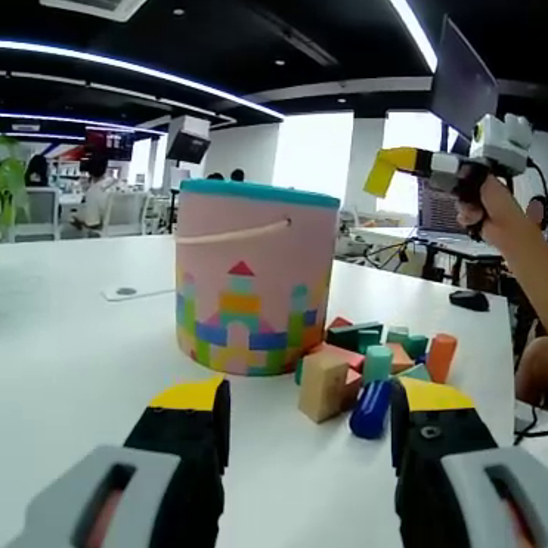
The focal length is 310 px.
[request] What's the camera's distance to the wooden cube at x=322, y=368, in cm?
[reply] ~24.4 cm
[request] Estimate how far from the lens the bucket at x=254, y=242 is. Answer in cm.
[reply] ~29.3 cm
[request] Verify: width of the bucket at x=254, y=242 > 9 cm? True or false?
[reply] true
